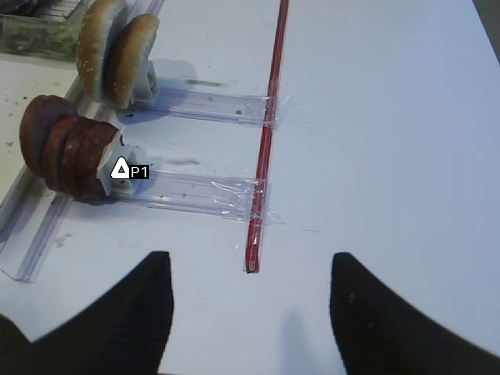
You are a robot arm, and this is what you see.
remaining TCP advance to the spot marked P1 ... 18cm.
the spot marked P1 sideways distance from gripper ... Left: 10cm.
